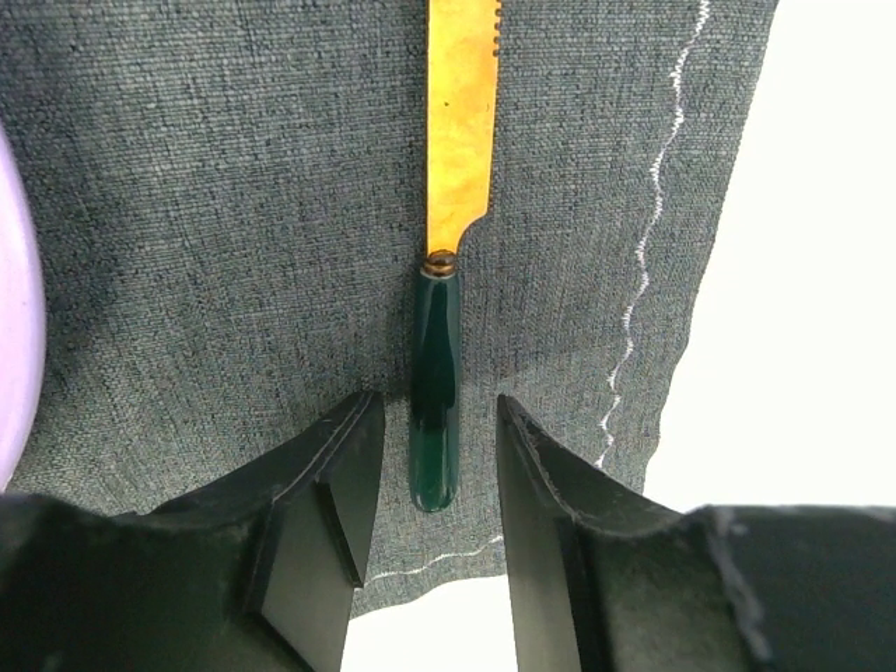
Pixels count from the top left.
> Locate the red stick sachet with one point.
I can't find the red stick sachet in this picture.
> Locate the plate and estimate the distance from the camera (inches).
column 13, row 321, 3 inches
